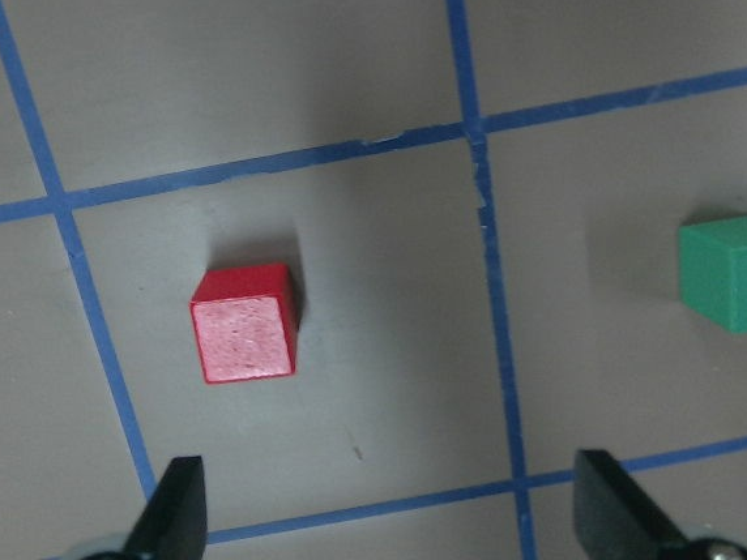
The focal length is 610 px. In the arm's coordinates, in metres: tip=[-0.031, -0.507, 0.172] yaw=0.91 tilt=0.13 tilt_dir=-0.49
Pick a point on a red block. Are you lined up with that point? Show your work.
Red block: at (243, 308)
Spot straight below the gripper: (353, 264)
Error right in the image ≈ -0.058 m
Error up in the image ≈ -0.008 m
Image right, in the arm's axes = (cos(yaw), sin(yaw)) = (cos(0.91), sin(0.91)) = (0.614, 0.790)
Image up, in the arm's axes = (-sin(yaw), cos(yaw)) = (-0.790, 0.614)
Move = error right × image right + error up × image up = -0.058 × (0.614, 0.790) + (-0.008) × (-0.790, 0.614) = (-0.029, -0.051) m
New position = tip + move = (-0.031, -0.507) + (-0.029, -0.051) = (-0.060, -0.558) m
Distance to move = √((-0.029)² + (-0.051)²) = 0.059 m
Lined up (within 0.02 m)? 0.059 ≥ 0.02, so no
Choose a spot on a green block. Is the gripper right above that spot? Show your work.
Green block: at (716, 249)
Spot straight below the gripper: (353, 264)
Error right in the image ≈ 0.197 m
Error up in the image ≈ 0.012 m
Image right, in the arm's axes = (cos(yaw), sin(yaw)) = (cos(0.91), sin(0.91)) = (0.614, 0.790)
Image up, in the arm's axes = (-sin(yaw), cos(yaw)) = (-0.790, 0.614)
Move = error right × image right + error up × image up = 0.197 × (0.614, 0.790) + 0.012 × (-0.790, 0.614) = (0.111, 0.163) m
New position = tip + move = (-0.031, -0.507) + (0.111, 0.163) = (0.080, -0.344) m
Distance to move = √(0.111² + 0.163²) = 0.197 m
Lined up (within 0.02 m)? 0.197 ≥ 0.02, so no
